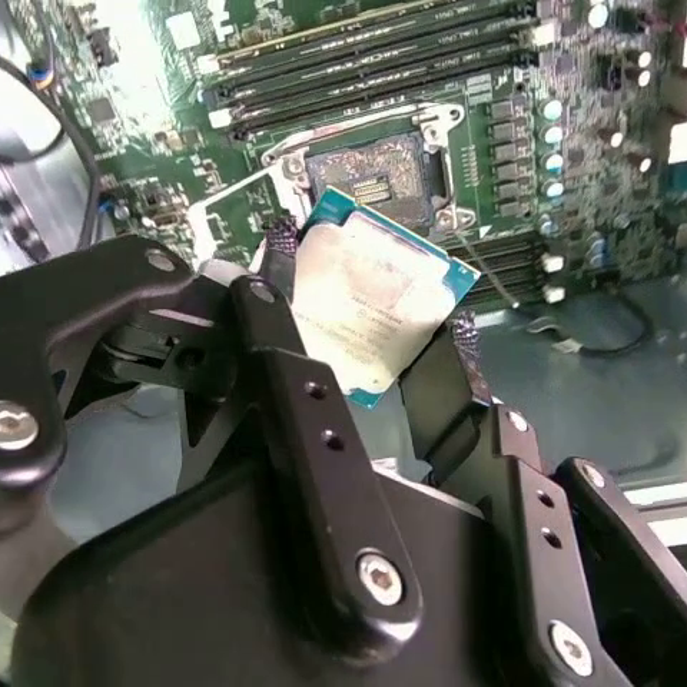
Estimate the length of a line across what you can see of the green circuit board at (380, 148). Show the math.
Physical size ≈ 28.1 cm
Endpoints: (96, 148), (651, 148)
Apparent size = 651 − 96 = 555 px
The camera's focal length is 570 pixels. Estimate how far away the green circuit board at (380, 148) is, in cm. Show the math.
Distance from the camera = focal length × physical size / apparent size = 570 × 28.1 / 555 = 28.9 cm
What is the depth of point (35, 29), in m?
0.26
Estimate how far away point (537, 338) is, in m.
0.32
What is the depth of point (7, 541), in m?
0.06
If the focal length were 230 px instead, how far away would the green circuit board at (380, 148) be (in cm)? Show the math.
Distance from the camera = focal length × physical size / apparent size = 230 × 28.1 / 555 = 11.6 cm
